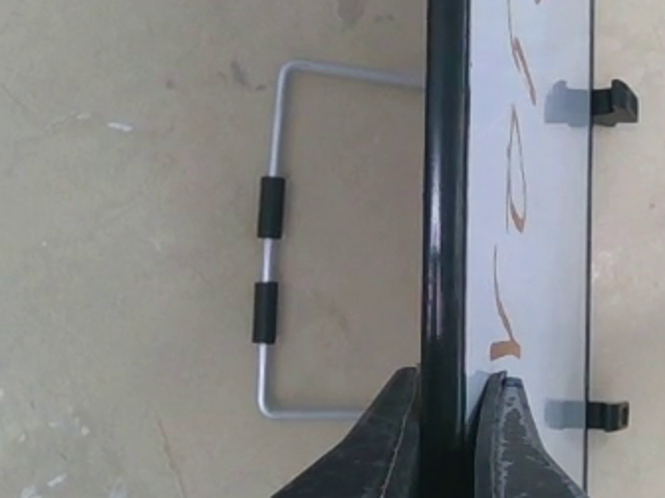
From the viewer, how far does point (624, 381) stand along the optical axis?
16.37 inches

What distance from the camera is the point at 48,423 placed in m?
0.36

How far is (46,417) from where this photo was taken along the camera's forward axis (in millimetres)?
359

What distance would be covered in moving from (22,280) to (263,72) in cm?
12.7

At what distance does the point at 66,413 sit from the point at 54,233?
0.07 metres

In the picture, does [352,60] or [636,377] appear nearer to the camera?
[352,60]

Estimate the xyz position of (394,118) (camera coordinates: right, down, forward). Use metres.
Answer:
(0.029, -0.060, 0.392)

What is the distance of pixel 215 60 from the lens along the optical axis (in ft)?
1.24

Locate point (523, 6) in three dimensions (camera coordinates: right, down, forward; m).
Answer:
(0.036, -0.046, 0.157)

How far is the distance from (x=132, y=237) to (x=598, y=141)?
0.736 feet

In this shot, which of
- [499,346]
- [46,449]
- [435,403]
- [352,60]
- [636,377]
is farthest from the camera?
[636,377]

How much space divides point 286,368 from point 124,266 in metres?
0.08

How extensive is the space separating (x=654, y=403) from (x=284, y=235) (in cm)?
20.8

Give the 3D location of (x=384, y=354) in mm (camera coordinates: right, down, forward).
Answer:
(25, 47, 388)

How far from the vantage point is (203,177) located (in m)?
0.37

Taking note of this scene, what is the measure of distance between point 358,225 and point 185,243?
7.4 centimetres

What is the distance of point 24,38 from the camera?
14.23 inches

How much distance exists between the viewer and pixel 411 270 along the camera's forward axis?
1.286ft

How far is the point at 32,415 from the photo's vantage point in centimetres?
35.8

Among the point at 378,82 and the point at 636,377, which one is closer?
the point at 378,82

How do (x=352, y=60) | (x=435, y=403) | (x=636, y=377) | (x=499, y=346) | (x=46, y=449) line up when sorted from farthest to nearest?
(x=636, y=377) > (x=352, y=60) > (x=46, y=449) > (x=499, y=346) > (x=435, y=403)

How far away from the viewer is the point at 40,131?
362mm
